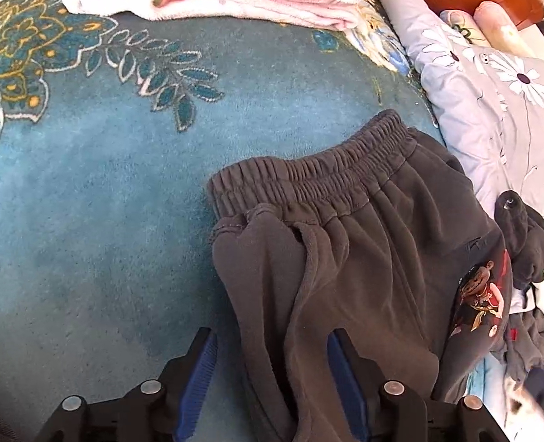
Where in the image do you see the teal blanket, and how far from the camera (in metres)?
[61,236], 0.107 metres

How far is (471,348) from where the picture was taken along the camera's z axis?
200 millimetres

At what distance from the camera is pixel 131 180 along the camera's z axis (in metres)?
0.132

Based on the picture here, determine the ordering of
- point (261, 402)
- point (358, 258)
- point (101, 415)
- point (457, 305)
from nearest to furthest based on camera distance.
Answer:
point (101, 415)
point (261, 402)
point (358, 258)
point (457, 305)

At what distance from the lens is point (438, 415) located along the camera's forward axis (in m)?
0.057

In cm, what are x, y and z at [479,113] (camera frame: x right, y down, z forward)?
(36.1, -20.4, 36.3)

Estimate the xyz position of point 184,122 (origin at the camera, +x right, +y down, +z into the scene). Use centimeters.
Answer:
(-5.2, -6.1, 15.6)

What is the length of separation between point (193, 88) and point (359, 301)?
18.2cm

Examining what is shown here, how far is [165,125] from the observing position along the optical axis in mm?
149

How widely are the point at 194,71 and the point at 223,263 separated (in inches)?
5.26

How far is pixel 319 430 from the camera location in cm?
11.5

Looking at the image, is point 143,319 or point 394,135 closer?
point 143,319

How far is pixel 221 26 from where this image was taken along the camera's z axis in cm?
19.2

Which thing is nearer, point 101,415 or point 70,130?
point 101,415

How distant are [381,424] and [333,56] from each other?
319mm

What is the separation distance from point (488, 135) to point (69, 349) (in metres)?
0.599

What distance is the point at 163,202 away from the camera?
0.457 feet

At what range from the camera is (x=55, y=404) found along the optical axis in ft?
0.271
